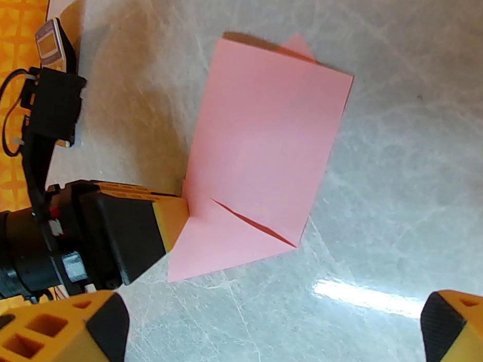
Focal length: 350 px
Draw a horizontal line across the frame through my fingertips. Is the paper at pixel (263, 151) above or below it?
above
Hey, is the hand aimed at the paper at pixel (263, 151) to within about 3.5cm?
yep
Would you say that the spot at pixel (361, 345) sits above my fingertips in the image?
nope
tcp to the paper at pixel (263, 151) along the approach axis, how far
11.4cm
